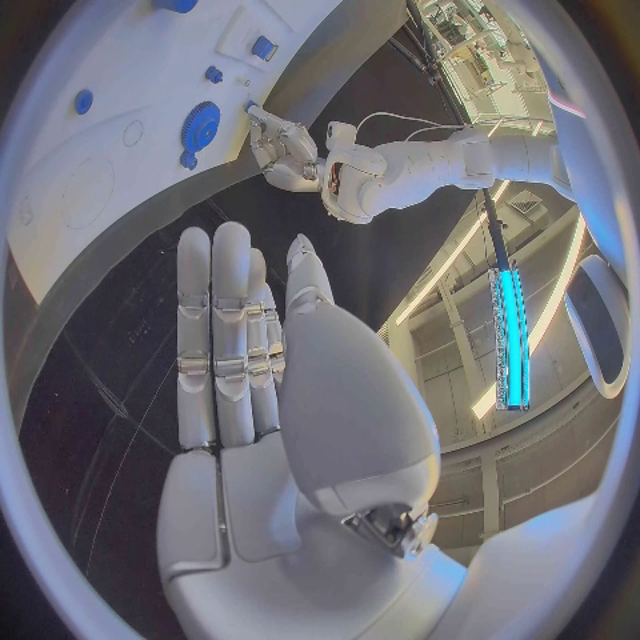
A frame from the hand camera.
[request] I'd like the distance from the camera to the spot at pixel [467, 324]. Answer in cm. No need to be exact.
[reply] 220 centimetres
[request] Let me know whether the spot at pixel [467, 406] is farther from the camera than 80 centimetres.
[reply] yes
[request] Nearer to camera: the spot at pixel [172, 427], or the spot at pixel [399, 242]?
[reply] the spot at pixel [172, 427]
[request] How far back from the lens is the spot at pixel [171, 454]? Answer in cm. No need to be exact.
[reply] 47 centimetres
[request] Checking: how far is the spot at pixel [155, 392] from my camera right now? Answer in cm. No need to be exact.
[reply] 51 centimetres
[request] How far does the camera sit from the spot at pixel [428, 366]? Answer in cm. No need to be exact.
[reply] 251 centimetres
